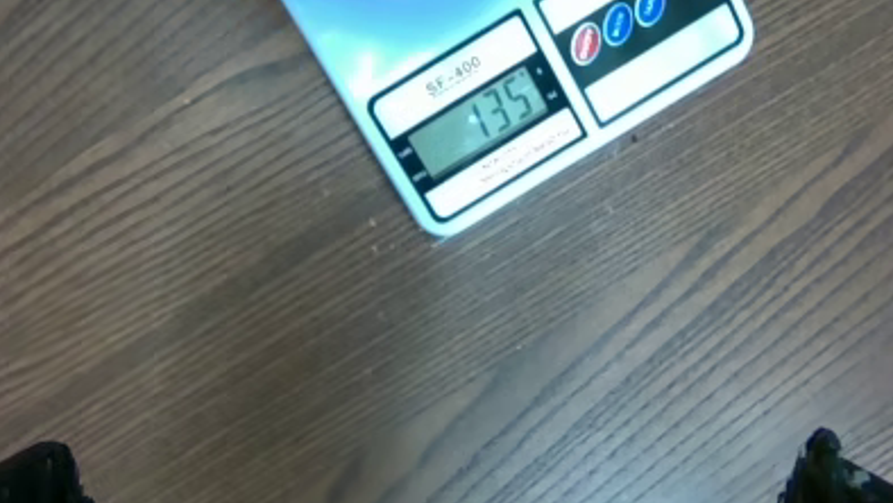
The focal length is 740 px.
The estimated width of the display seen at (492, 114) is 2.1 cm.
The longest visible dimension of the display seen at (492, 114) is 5.3 cm.
